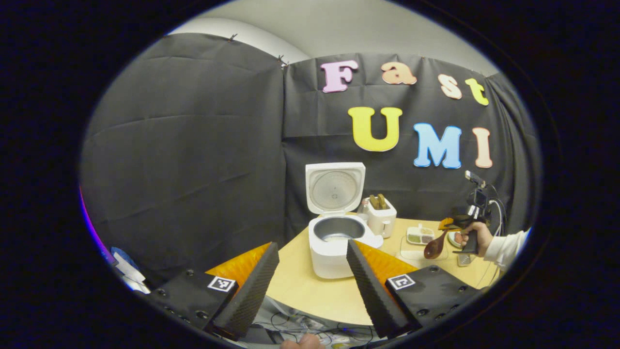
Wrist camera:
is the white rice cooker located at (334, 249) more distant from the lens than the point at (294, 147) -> no
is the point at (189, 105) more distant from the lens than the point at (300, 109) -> no
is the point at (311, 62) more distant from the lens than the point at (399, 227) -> yes
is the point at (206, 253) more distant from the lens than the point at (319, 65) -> no
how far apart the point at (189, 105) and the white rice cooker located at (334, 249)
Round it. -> Roughly 38 inches.
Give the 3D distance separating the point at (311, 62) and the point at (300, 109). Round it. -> Roughly 23 inches in a straight line.
